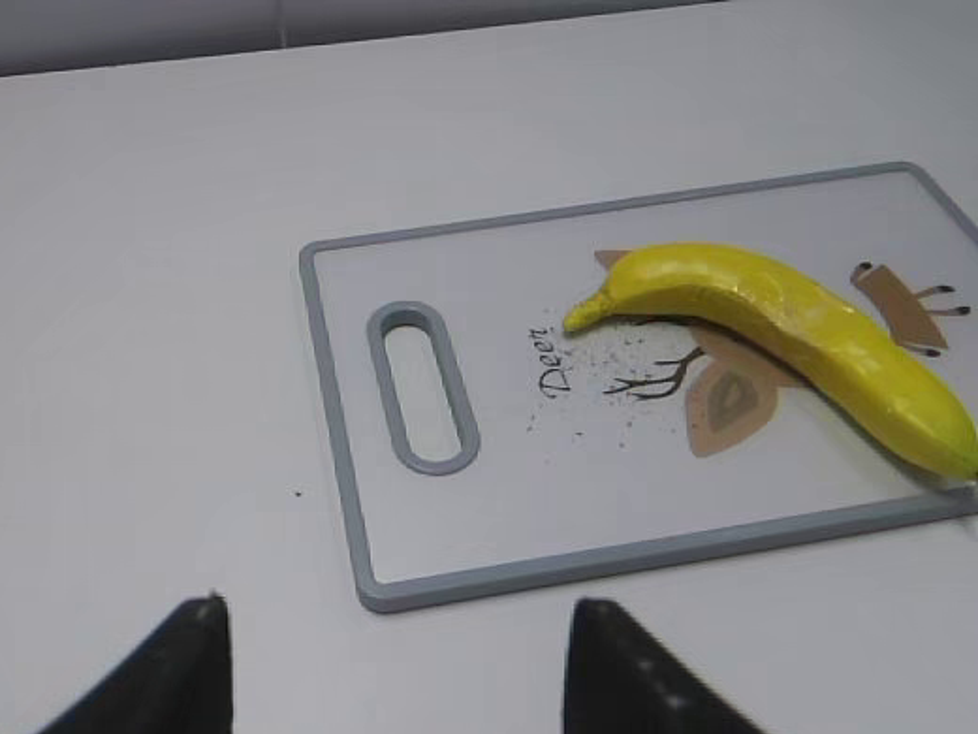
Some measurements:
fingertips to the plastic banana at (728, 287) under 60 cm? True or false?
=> true
